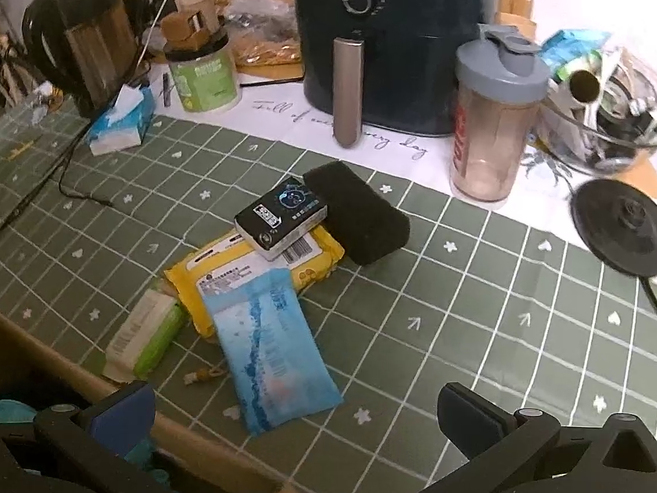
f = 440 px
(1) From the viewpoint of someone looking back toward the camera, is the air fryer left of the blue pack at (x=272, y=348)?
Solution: yes
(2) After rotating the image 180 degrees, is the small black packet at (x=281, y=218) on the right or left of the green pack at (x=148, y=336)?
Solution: left
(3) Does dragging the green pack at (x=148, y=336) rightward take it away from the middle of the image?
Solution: no
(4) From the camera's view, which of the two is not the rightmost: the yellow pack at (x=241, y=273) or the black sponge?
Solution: the yellow pack
